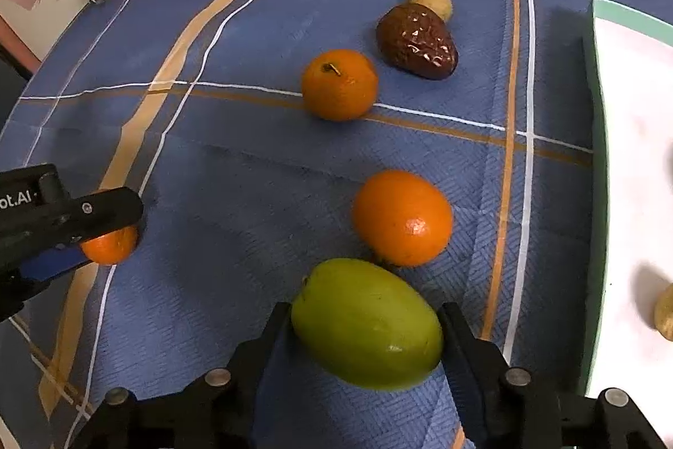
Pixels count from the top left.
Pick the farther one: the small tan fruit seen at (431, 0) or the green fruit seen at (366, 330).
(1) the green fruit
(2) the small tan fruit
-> (2)
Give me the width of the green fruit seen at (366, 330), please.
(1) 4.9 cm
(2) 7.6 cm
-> (1)
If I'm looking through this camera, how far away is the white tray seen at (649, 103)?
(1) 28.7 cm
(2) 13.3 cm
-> (2)
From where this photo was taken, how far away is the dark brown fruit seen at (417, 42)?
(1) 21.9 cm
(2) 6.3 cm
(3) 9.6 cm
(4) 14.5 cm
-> (4)
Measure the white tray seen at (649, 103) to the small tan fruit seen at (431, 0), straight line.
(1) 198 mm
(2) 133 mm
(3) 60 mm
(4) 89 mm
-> (2)
